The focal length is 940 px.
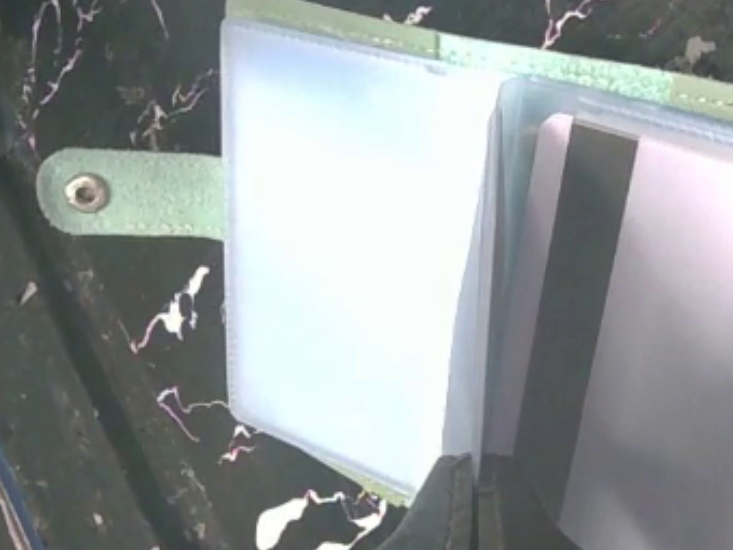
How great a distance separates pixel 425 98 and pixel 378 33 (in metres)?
0.026

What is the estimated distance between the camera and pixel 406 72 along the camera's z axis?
18.4cm

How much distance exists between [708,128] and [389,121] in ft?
0.210

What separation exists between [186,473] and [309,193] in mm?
108

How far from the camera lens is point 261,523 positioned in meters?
0.250

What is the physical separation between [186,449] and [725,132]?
179 millimetres

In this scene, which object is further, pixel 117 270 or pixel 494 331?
pixel 117 270

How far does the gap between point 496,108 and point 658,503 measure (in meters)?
0.077

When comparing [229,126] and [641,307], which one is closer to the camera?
[641,307]

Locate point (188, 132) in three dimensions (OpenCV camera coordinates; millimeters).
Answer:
(-44, -36, 252)

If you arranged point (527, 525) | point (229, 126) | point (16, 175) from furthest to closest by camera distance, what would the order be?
point (16, 175), point (229, 126), point (527, 525)

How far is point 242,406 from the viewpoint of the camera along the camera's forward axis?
0.232m

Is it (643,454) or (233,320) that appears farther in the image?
(233,320)

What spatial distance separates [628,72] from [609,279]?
0.037 metres

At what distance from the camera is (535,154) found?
16.6cm

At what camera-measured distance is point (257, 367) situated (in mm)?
225

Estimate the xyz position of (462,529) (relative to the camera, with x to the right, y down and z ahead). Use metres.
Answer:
(0.012, 0.030, 0.109)

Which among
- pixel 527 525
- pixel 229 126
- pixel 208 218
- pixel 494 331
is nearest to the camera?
pixel 527 525

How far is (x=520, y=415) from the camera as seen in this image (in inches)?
6.94

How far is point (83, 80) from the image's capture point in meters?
0.282

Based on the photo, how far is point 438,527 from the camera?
0.107 meters

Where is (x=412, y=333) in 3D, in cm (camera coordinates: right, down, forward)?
(1.0, 1.2, 19.5)

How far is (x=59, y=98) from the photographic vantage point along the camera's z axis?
0.291 metres
